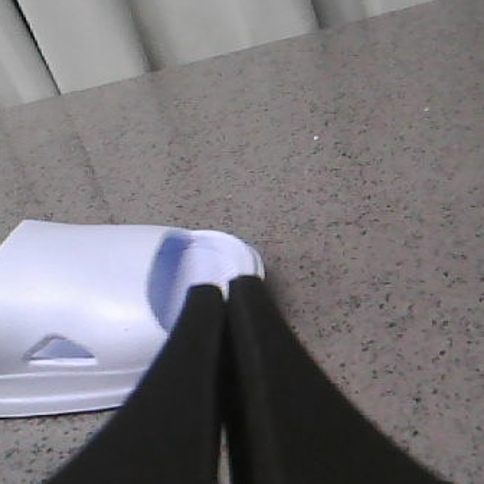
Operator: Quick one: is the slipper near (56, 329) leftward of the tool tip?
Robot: yes
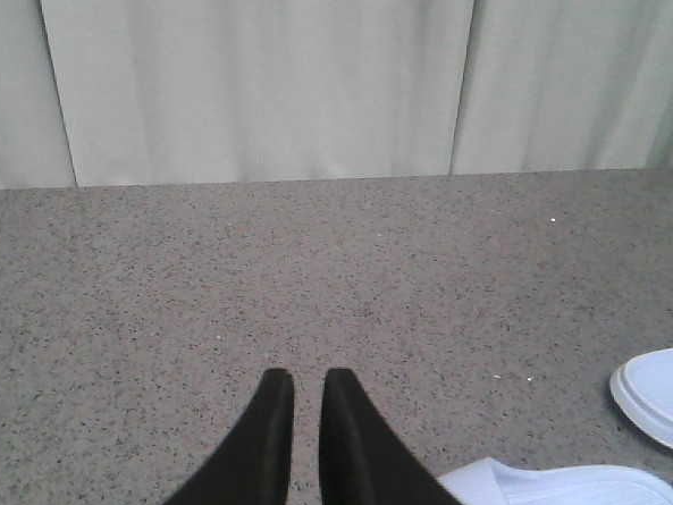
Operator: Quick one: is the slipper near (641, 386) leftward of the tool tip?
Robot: no
